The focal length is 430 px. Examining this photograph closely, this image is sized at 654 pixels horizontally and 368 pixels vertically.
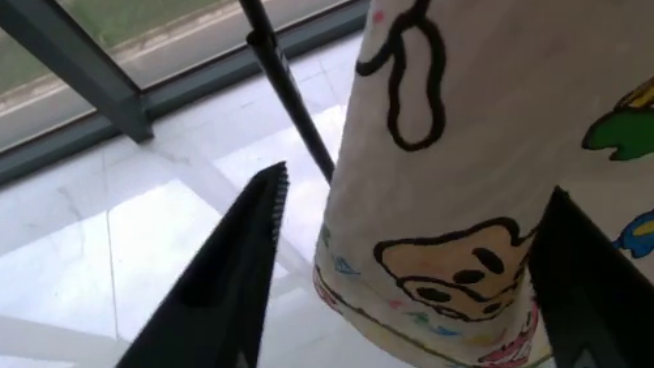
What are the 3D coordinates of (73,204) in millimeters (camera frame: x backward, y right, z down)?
(-1082, -615, 50)

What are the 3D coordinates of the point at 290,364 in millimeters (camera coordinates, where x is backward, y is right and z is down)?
(-811, -68, 343)

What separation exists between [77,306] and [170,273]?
0.211m

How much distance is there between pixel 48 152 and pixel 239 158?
1.712 feet

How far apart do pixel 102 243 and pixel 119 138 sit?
0.949ft

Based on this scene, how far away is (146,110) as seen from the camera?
111.2 centimetres

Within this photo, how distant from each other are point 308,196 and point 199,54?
1.689 feet

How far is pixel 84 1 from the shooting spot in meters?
0.999

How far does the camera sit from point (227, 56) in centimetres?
115.0

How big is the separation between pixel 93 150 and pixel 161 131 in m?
0.192

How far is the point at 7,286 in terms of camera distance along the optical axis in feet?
3.328

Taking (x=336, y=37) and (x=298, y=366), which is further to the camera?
(x=336, y=37)

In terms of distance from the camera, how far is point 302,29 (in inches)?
44.12

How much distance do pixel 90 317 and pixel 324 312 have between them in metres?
0.495

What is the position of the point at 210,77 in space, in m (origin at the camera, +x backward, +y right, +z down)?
(-1.125, -0.298, -0.274)

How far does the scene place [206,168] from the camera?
3.388ft

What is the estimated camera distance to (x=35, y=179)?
3.780 feet

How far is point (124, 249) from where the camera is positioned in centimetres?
98.3

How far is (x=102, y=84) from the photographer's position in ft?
3.194

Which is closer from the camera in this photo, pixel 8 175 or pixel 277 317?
pixel 277 317
